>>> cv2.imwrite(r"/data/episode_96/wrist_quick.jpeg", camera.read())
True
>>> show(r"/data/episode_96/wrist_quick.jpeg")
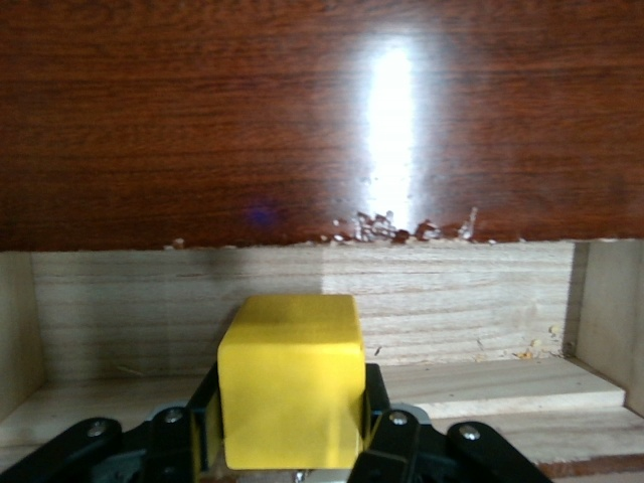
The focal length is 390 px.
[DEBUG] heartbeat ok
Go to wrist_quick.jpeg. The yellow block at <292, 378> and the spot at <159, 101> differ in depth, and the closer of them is the spot at <159, 101>.
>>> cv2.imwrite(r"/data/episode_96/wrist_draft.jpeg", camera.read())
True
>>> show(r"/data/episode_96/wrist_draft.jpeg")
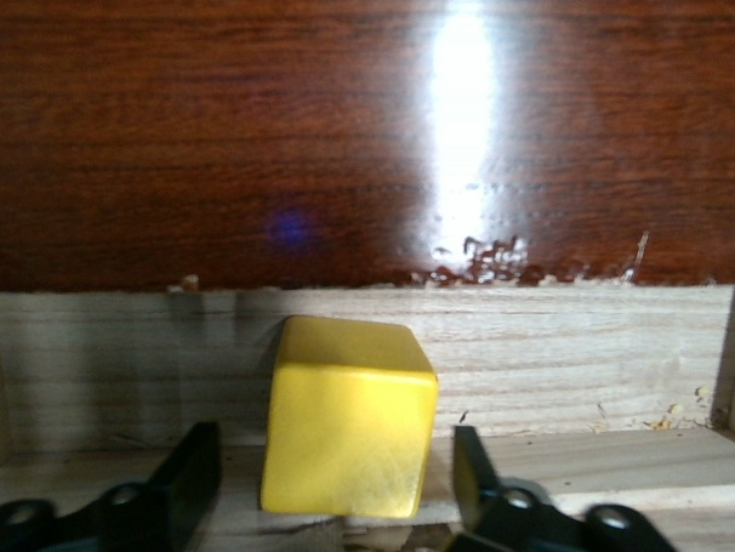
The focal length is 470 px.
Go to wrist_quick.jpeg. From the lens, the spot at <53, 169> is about 109 mm away.
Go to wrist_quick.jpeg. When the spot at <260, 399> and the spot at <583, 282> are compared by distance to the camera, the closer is the spot at <260, 399>.
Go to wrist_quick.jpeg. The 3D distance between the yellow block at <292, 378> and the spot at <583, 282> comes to 192 mm.
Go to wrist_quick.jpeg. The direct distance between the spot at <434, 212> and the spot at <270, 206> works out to 51 mm.
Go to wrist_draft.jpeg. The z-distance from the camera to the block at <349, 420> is 139 mm.
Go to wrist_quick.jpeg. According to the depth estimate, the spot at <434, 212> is 123 mm from the camera.
